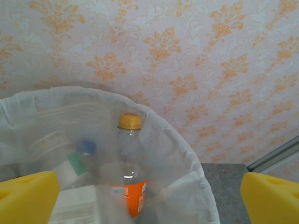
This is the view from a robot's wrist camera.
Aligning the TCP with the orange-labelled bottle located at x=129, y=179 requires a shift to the left.
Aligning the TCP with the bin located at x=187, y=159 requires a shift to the right.
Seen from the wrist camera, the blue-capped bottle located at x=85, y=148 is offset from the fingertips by 10.6cm left.
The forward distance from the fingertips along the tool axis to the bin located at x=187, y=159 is 11.4cm.
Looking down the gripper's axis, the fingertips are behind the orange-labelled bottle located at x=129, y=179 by 10.6cm.
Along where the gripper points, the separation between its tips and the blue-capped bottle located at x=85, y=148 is 17.4cm.
